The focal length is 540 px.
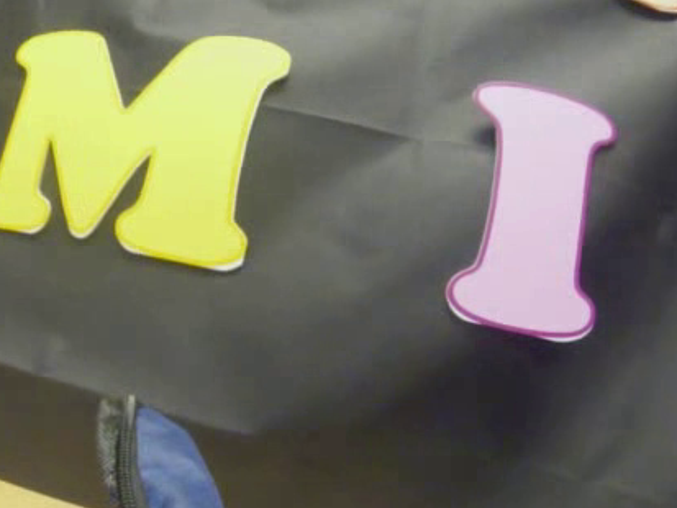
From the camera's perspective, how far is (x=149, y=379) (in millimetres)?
538

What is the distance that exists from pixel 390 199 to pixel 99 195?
0.322 metres

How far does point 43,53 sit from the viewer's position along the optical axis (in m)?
0.592

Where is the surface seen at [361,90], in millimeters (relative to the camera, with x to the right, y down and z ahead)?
(33, -211, 588)

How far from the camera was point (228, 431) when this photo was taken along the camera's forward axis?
1.743 feet

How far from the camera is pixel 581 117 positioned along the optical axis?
21.94 inches

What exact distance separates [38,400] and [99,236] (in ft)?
0.756

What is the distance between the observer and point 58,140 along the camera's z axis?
58.3cm

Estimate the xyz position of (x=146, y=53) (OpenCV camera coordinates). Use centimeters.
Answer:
(-21.2, -29.3, 59.3)

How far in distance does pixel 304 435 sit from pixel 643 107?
1.955 feet

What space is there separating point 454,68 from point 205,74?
28.1cm

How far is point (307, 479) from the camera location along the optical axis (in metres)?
0.538

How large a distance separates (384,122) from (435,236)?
6.05 inches

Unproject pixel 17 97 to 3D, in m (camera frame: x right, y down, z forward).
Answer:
(-0.389, -0.259, 0.587)

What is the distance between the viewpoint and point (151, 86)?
588 millimetres

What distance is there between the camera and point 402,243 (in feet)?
1.802

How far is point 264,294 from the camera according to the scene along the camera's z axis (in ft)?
1.808

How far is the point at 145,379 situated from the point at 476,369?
353 mm
